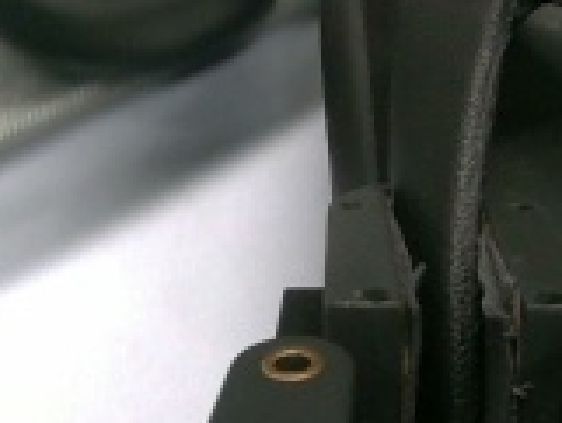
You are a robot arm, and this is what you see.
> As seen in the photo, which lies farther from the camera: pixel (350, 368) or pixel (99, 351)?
pixel (99, 351)
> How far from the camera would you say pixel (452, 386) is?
approx. 8.8 centimetres
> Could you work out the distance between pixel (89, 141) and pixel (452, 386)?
approx. 15.6 centimetres
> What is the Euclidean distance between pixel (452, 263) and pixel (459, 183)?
approx. 1.1 centimetres
